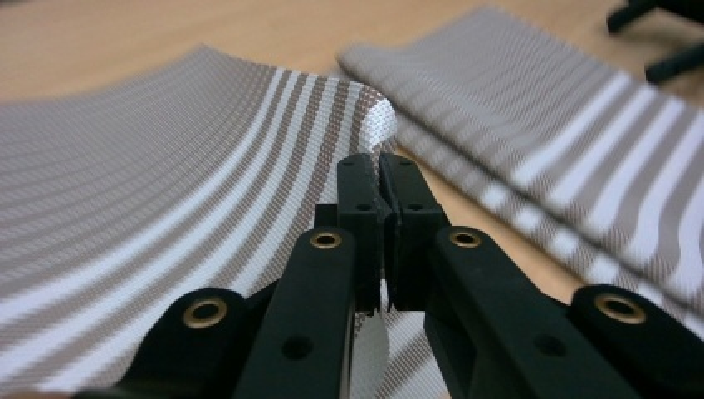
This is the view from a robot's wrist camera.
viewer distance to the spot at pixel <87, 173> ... 0.218 m.
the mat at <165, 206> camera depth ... 0.208 m.
